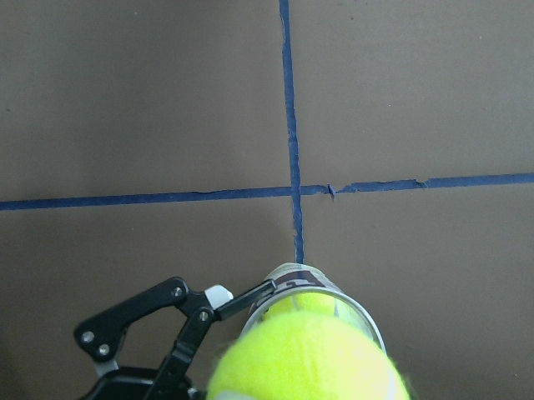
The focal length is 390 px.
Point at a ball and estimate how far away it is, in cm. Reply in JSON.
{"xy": [304, 354], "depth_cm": 13.1}
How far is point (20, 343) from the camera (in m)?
0.41
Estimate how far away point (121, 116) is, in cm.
42.6
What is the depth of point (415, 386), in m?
0.39
